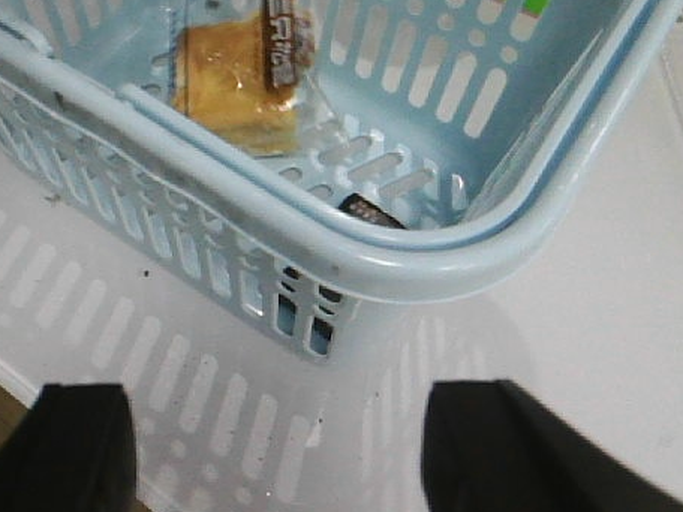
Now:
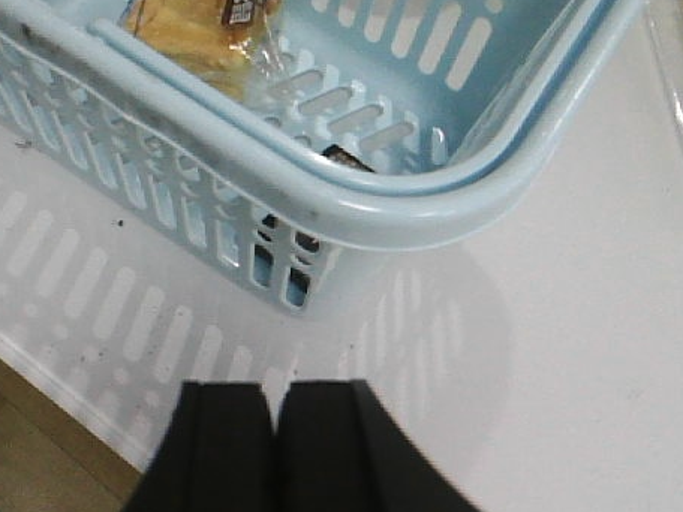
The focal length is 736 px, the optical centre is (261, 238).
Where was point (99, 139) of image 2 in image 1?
[126, 193]
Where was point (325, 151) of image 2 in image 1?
[346, 200]
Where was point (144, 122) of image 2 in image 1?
[170, 181]
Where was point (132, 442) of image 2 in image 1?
[159, 493]
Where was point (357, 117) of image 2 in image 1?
[376, 165]
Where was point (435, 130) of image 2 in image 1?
[454, 177]
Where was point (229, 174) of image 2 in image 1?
[253, 231]
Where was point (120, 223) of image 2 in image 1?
[146, 273]
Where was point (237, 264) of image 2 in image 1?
[261, 312]
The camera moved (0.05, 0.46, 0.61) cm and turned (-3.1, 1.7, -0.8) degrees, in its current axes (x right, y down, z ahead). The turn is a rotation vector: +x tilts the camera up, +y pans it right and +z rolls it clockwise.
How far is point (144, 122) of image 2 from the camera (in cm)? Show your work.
Match in image 1: (170, 181)
Lens distortion: small
Without the rotation = (170, 181) rotated by (3.1, -1.7, 0.8) degrees = (148, 139)
Disparity in y = 139 - 122 = 17 px
Pixels from centre = 139 - 238 = -99 px
Depth = (focal length * move down - pixels from centre * move ahead) / disparity = (736 * 0.46 - (-99) * 0.61) / 17 = (338.56 - (-60.39)) / 17 = 398.95 / 17 = 23.5 cm
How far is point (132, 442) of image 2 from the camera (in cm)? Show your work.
Match in image 1: (159, 493)
Lens distortion: small
Without the rotation = (159, 493) rotated by (3.1, -1.7, 0.8) degrees = (135, 449)
Disparity in y = 449 - 442 = 7 px, too small to triangulate
Depth: about 35.8 cm
